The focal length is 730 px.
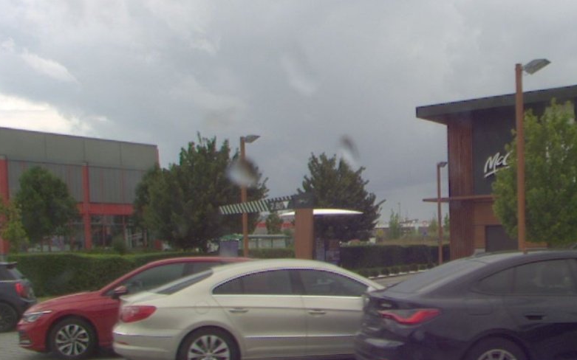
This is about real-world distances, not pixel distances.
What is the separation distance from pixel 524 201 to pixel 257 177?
20.1m

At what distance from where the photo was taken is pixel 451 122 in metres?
43.6

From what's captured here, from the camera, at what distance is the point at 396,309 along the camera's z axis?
6549 millimetres

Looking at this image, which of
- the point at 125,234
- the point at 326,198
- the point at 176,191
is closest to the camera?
the point at 176,191

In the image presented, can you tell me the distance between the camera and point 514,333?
20.6 feet

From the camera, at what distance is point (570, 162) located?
19.3 m

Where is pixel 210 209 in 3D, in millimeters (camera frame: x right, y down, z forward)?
(-3310, 1262, 32453)

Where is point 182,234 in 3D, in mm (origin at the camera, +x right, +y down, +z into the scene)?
(-4643, 2414, 33395)

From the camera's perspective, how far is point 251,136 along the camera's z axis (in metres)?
29.5

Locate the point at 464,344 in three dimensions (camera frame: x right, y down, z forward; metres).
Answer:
(1.57, 1.41, 6.28)

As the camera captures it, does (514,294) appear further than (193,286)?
No

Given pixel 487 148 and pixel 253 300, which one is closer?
pixel 253 300

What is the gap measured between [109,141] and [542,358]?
73.2m

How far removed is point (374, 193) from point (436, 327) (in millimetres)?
35692

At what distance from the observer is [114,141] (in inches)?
3049

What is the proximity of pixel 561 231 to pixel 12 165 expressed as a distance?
2339 inches

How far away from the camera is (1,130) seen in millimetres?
68485

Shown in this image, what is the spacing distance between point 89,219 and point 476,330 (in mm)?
71125

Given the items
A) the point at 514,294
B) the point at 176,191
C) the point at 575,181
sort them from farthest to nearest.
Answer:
1. the point at 176,191
2. the point at 575,181
3. the point at 514,294

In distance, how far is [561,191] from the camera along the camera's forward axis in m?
18.6

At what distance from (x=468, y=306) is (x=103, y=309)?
6.45 metres

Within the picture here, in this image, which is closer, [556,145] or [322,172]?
[556,145]

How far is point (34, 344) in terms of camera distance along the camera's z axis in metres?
11.0
